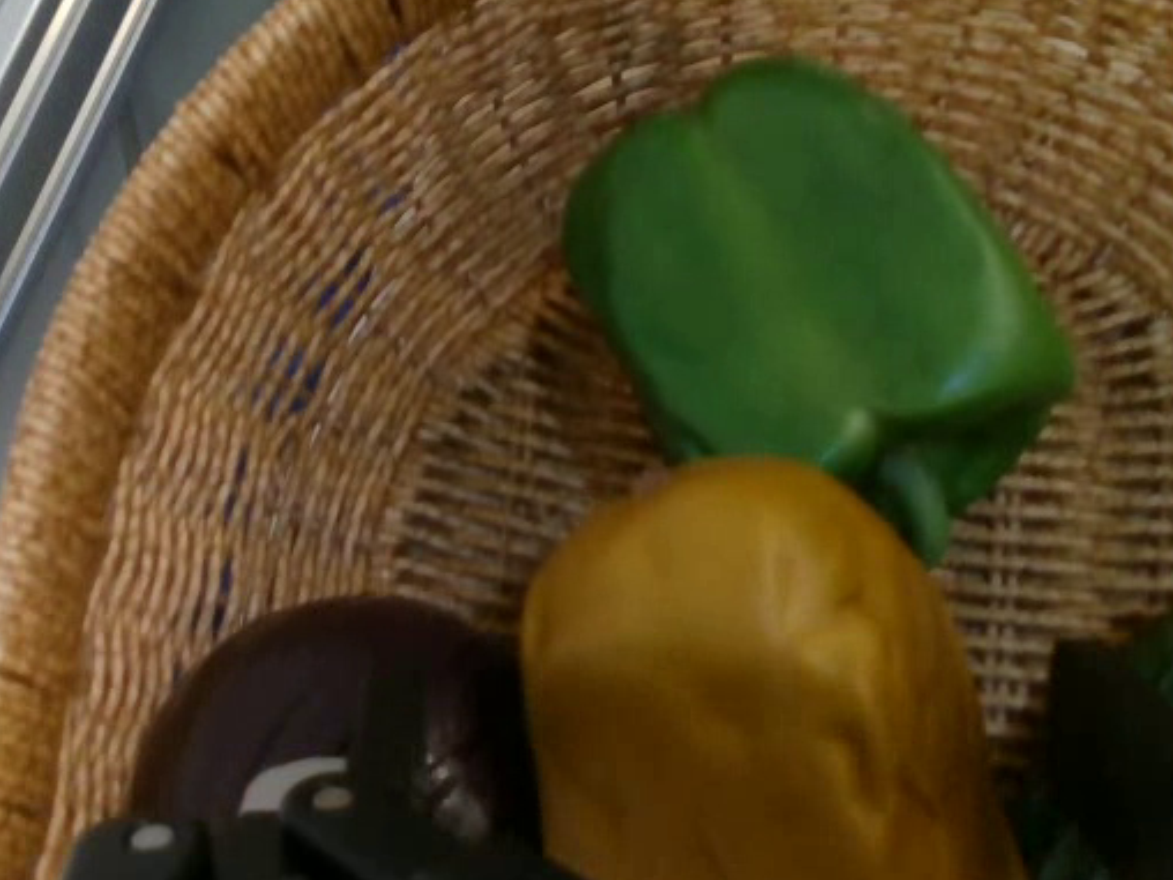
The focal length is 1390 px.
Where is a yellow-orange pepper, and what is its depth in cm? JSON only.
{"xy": [744, 659], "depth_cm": 17.6}
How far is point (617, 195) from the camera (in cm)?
24.2
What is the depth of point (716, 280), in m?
0.228
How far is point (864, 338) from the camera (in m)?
0.218
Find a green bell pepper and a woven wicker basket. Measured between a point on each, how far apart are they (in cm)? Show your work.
Green bell pepper: at (813, 287), depth ≈ 22.3 cm
Woven wicker basket: at (77, 426), depth ≈ 24.1 cm
Gap across the image ≈ 12.4 cm
Depth gap = 24.1 - 22.3 = 1.8 cm
Total distance = sqrt(gap across the image^2 + depth gap^2) = sqrt(12.4^2 + 1.8^2) = 12.5 cm
